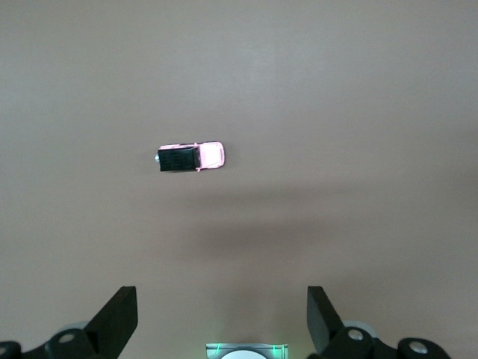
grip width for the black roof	4 cm
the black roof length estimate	8 cm
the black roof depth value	55 cm
